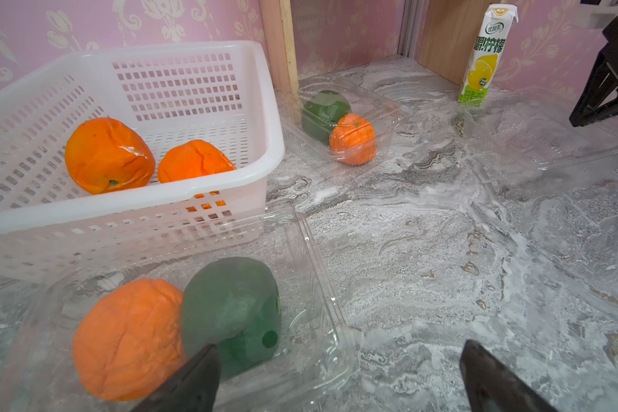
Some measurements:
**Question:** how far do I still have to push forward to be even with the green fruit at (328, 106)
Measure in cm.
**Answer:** 30.2 centimetres.

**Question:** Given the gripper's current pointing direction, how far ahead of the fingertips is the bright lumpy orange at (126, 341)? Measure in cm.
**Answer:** 3.1 centimetres.

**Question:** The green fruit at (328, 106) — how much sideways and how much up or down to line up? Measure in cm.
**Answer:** Left: 1.8 centimetres, then up: 5.9 centimetres.

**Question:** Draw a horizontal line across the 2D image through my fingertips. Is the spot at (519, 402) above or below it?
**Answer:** Below.

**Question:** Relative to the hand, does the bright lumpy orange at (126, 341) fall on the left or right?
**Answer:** Left.

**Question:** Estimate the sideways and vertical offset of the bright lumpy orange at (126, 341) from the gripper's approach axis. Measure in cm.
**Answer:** Left: 12.2 centimetres, then down: 3.5 centimetres.

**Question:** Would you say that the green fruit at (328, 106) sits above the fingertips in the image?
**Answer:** Yes.

